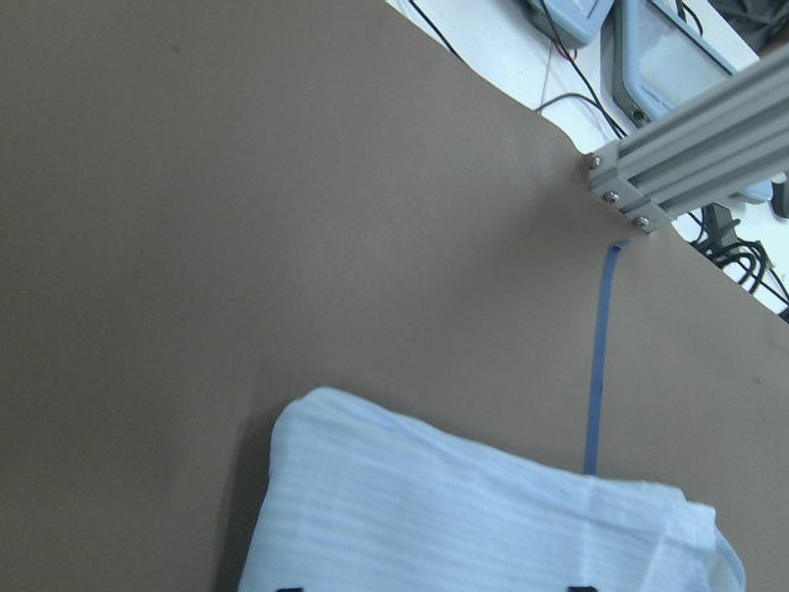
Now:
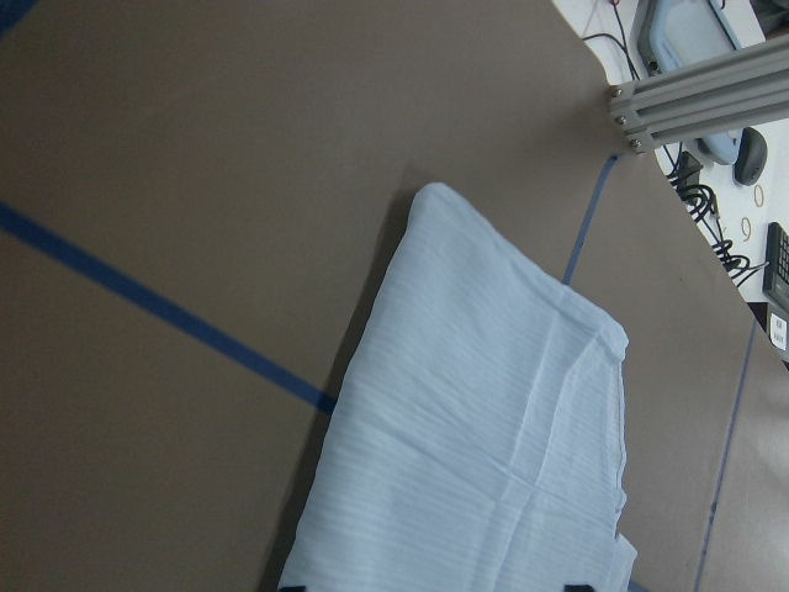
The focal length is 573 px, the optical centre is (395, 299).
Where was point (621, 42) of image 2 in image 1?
[592, 98]
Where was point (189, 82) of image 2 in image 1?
out of view
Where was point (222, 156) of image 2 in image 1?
out of view
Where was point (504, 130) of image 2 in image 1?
[429, 262]
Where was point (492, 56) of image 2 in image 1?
[384, 160]
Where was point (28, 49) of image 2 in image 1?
out of view
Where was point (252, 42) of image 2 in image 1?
out of view
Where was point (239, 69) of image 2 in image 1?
out of view
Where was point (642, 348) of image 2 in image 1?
[738, 512]
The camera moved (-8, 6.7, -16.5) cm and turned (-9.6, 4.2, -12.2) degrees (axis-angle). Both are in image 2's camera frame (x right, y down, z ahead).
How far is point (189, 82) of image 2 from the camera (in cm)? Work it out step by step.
Match in image 1: out of view, so can't triangulate
Depth ~ 28.6 cm
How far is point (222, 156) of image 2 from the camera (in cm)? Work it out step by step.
Match in image 1: out of view, so can't triangulate
Depth ~ 29.6 cm
